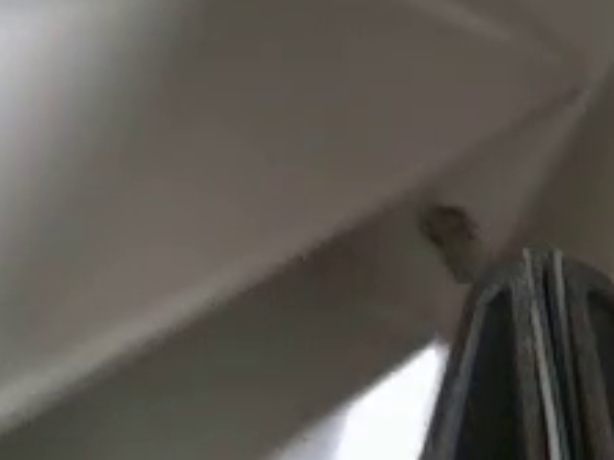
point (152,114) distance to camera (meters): 0.407
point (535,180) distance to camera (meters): 0.540
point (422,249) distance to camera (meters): 0.634
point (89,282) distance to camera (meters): 0.351
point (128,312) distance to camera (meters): 0.349
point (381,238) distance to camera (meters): 0.665
